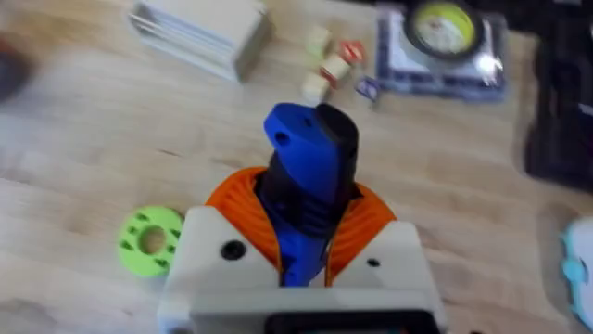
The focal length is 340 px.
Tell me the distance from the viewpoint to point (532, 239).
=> 443 mm.
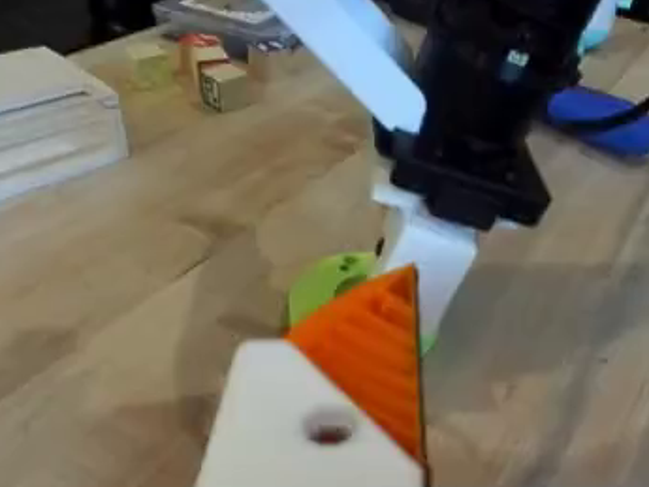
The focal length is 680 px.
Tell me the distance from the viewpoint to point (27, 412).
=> 354 mm.
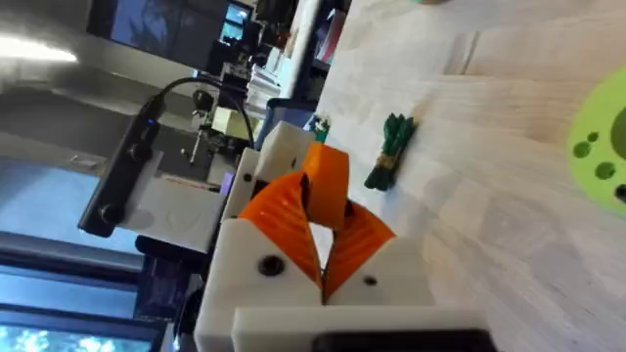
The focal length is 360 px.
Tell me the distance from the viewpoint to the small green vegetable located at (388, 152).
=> 439 mm.
